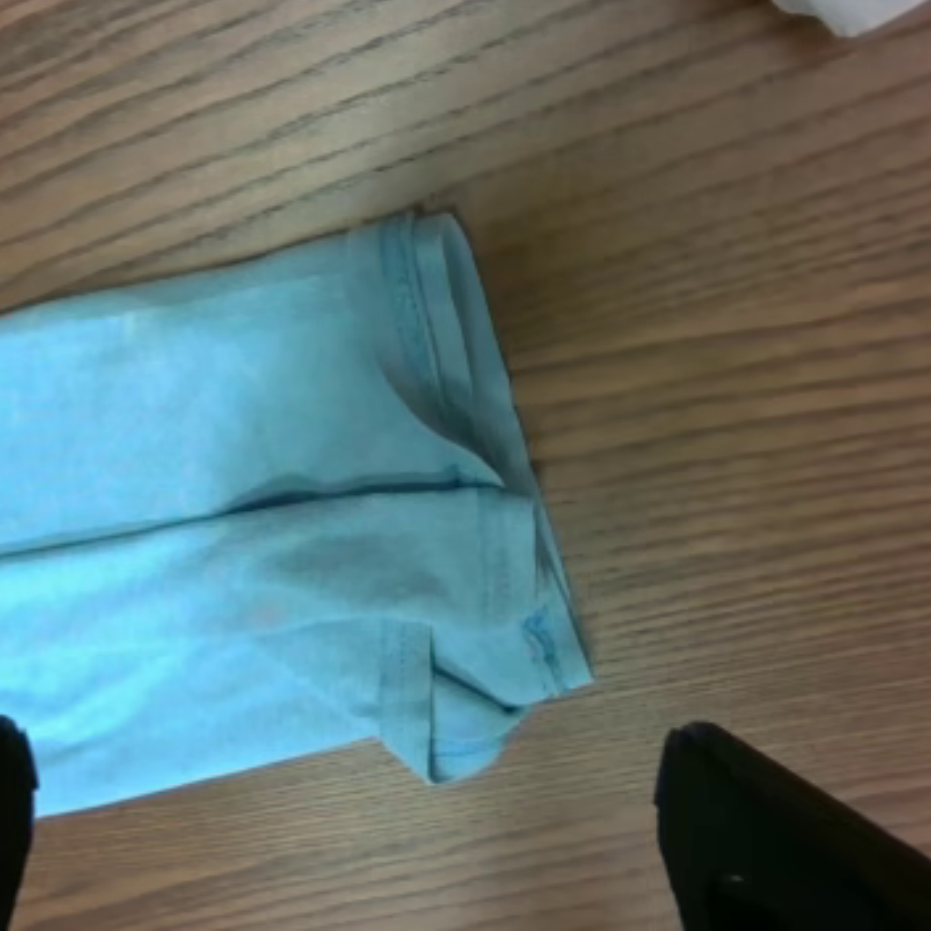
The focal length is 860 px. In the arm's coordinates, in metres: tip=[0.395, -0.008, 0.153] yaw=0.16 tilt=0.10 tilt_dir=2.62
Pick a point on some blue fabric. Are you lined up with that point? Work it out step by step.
Blue fabric: pixel (143, 520)
Going straight down, the gripper lands at: (390, 378)
Gap right in the image ≈ -0.076 m
Gap up in the image ≈ -0.051 m
Image right, in the arm's axes = (cos(yaw), sin(yaw)) = (cos(0.16), sin(0.16)) = (0.987, 0.159)
Image up, in the arm's axes = (-sin(yaw), cos(yaw)) = (-0.159, 0.987)
Move = gap right * image right + gap up * image up = -0.076 * (0.987, 0.159) + (-0.051) * (-0.159, 0.987) = (-0.067, -0.062) m
Goal = tip + move = (0.395, -0.008) + (-0.067, -0.062) = (0.328, -0.070) m
Distance to move = sqrt((-0.067)^2 + (-0.062)^2) = 0.091 m
Lined up (within 0.02 m)? 0.091 >= 0.02, so no
